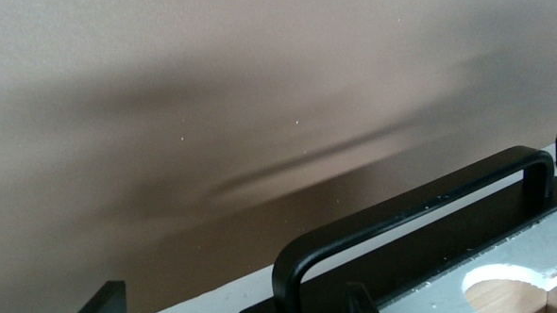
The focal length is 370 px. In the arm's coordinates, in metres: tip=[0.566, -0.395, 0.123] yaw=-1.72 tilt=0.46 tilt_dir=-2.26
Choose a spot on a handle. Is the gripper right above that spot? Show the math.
Handle: at (323, 242)
Where the gripper would land: (234, 290)
Gap right in the picture ≈ 0.031 m
Gap up in the picture ≈ 0.028 m
Picture right, in the arm's axes = (cos(yaw), sin(yaw)) = (cos(-1.72), sin(-1.72)) = (-0.149, -0.989)
Picture up, in the arm's axes = (-sin(yaw), cos(yaw)) = (0.989, -0.149)
Move = gap right × picture right + gap up × picture up = 0.031 × (-0.149, -0.989) + 0.028 × (0.989, -0.149) = (0.023, -0.035) m
Target = tip + move = (0.566, -0.395) + (0.023, -0.035) = (0.589, -0.430) m
Length of the move = √(0.023² + (-0.035)²) = 0.042 m
Lined up (within 0.02 m)? 0.042 ≥ 0.02, so no
